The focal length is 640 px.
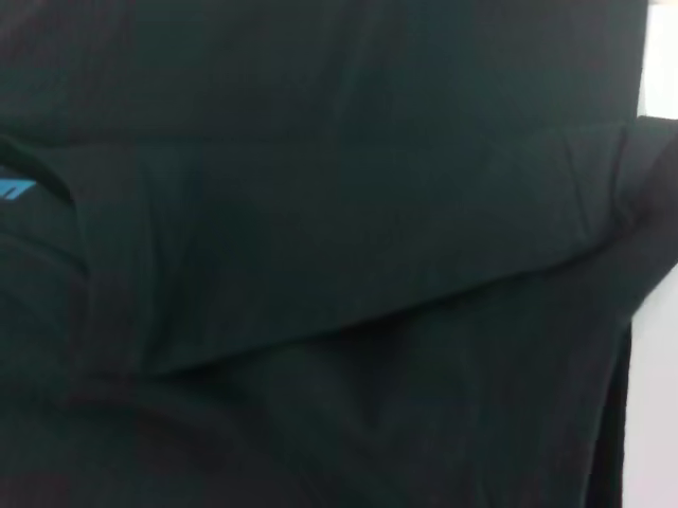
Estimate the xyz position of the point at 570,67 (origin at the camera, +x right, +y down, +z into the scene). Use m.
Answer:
(0.091, -0.076, 0.261)

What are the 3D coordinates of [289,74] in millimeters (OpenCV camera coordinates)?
(-26, -84, 298)

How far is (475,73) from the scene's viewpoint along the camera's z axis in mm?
272

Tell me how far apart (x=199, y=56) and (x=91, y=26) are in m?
0.07

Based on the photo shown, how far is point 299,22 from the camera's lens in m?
0.31

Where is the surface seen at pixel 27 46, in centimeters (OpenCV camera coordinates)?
(-17.5, -11.6, 35.6)

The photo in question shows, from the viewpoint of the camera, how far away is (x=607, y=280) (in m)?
0.22

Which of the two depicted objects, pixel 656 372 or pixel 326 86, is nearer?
pixel 656 372

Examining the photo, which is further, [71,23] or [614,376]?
[71,23]

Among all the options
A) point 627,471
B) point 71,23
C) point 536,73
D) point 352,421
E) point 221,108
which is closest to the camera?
point 627,471

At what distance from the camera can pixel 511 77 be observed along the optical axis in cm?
26.6

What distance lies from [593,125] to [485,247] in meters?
0.06

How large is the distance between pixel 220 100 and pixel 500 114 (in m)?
0.13

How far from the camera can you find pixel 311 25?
0.30m

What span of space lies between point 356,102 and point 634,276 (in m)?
0.14

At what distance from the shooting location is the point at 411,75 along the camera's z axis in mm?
280

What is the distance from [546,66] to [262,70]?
5.02 inches

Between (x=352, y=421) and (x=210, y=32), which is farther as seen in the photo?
(x=210, y=32)

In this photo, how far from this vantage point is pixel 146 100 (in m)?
0.32

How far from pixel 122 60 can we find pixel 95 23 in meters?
0.04

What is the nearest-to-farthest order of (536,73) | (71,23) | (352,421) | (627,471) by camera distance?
(627,471)
(352,421)
(536,73)
(71,23)

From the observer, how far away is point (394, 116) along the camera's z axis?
275mm

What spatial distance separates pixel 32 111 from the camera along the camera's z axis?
33.2cm
